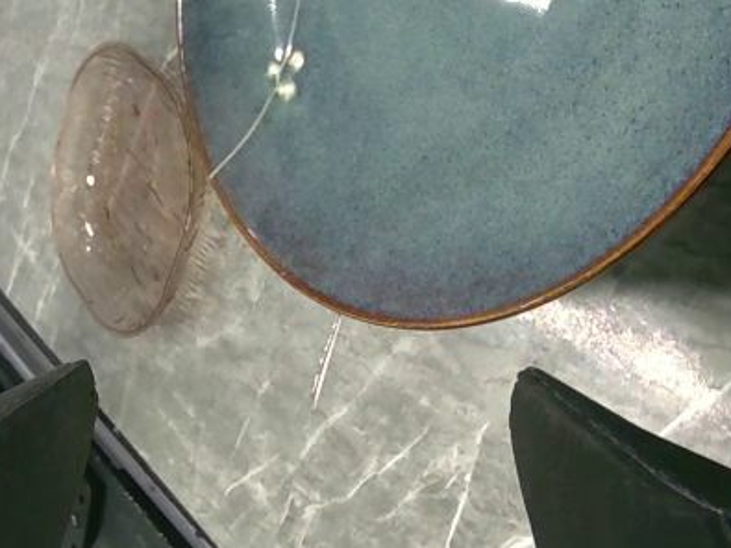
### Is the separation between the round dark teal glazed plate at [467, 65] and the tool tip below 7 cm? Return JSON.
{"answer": false}

